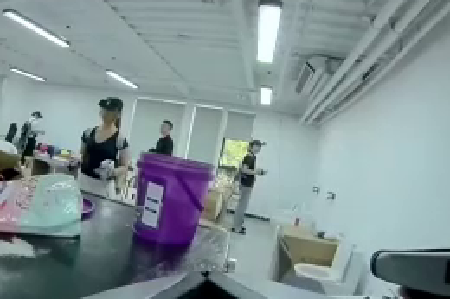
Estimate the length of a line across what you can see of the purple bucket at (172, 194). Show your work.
Physical span ≈ 12.7 cm
Opposite edges: (137, 194), (202, 206)
Apparent span = √((202 − 137)² + (206 − 194)²) = 66 px
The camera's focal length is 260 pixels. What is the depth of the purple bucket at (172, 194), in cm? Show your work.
Distance = focal length × physical span / apparent span = 260 × 12.7 / 66 = 50.0 cm
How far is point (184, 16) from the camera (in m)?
2.94
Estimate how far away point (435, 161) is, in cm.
147.3
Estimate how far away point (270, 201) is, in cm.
460.5
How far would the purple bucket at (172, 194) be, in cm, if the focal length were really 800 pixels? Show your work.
Distance = focal length × physical span / apparent span = 800 × 12.7 / 66 = 153.9 cm
